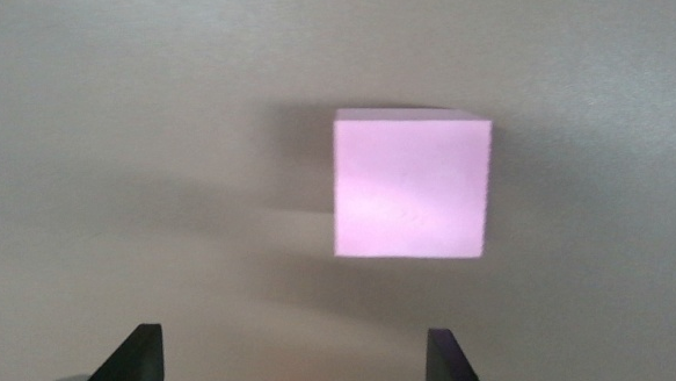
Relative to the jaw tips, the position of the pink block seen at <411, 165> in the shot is higher.
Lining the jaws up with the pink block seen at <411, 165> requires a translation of 4.6 cm right and 6.7 cm up.
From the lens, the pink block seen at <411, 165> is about 18.7 cm away.
